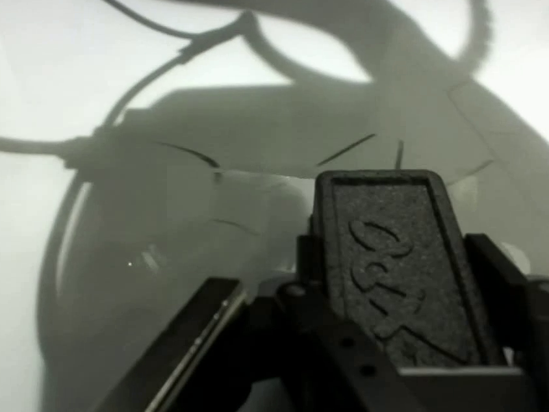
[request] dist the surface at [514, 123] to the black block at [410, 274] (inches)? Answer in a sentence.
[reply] As the crow flies, the surface at [514, 123] to the black block at [410, 274] is 6.5 in.
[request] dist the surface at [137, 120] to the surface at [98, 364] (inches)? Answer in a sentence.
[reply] As the crow flies, the surface at [137, 120] to the surface at [98, 364] is 5.0 in.
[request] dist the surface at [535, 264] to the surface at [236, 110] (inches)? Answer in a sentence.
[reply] As the crow flies, the surface at [535, 264] to the surface at [236, 110] is 6.6 in.
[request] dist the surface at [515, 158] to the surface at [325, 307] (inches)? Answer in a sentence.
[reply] As the crow flies, the surface at [515, 158] to the surface at [325, 307] is 7.2 in.
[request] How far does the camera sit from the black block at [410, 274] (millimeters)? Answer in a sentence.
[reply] From where the picture was taken, the black block at [410, 274] is about 143 mm away.
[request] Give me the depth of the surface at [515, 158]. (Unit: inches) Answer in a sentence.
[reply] The estimated depth of the surface at [515, 158] from the camera is 9.7 in.
